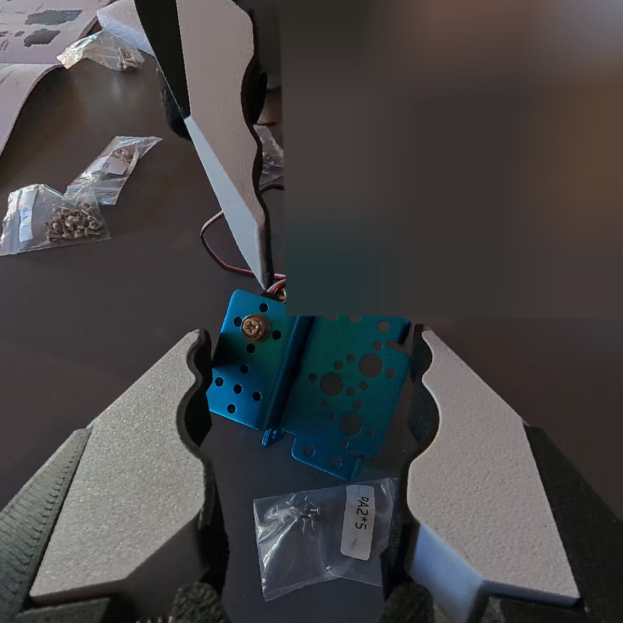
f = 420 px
camera to the small labelled bag @ <323, 533> distance pls
Measure in millimeters. Roughly is fine. -> 139
From the camera, how far is the surface at <277, 432>? Measure in millimeters. Roughly is fine. -> 148
In terms of depth, which comes first from the camera: the surface at <29, 602> or the surface at <466, 376>? -> surface at <29, 602>
What's the spatial distance between the small labelled bag @ <323, 533> and the surface at <29, 602>? Measure in millimeters. Roughly is fine. -> 103
